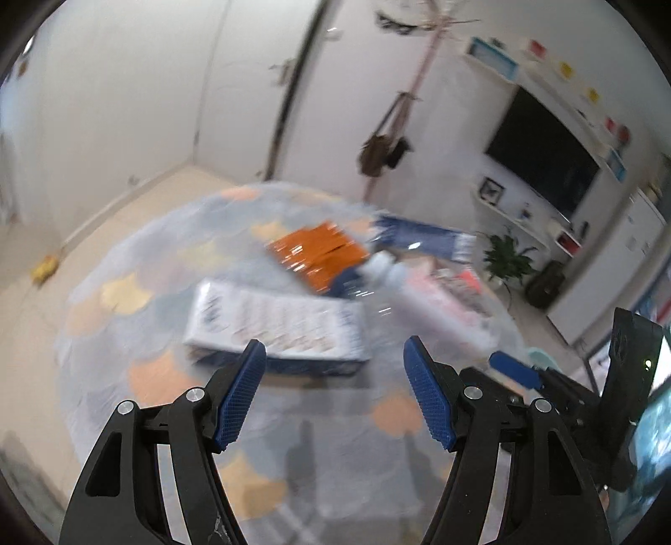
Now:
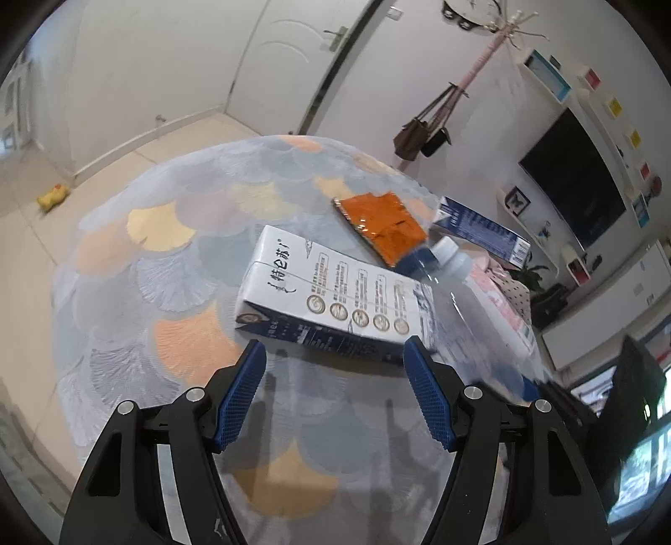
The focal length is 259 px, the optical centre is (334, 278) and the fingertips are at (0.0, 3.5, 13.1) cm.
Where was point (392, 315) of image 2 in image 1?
[313, 336]
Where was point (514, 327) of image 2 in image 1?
[468, 323]
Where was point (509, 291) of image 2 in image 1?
[454, 289]
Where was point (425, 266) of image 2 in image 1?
[354, 285]
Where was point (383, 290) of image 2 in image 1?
[304, 316]
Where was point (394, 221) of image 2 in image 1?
[329, 248]
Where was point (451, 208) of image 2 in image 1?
[387, 222]
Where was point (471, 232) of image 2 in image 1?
[410, 240]
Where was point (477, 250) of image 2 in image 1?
[420, 256]
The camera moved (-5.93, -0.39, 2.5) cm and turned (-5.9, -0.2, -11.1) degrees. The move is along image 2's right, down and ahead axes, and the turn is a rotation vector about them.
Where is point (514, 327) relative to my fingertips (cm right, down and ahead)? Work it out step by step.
Same point in image 1: (468, 323)
Lens distortion: too large to triangulate
Depth by eye ≈ 22.2 cm
Right of the camera ≈ 19.1 cm
Down from the camera ≈ 5.2 cm
Offset = (right, down, depth) − fingertips = (19.1, 5.2, 22.2) − (0.0, 3.5, 13.1) = (19.1, 1.7, 9.1) cm
Between the fingers? no
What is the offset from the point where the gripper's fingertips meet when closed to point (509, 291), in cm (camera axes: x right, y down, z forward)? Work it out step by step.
Same point in image 1: (454, 289)
Lens distortion: too large to triangulate
Depth by eye ≈ 23.3 cm
Right of the camera ≈ 18.9 cm
Down from the camera ≈ 1.4 cm
Offset = (right, down, depth) − fingertips = (18.9, 1.4, 23.3) − (0.0, 3.5, 13.1) = (18.9, -2.1, 10.2) cm
Between the fingers? no
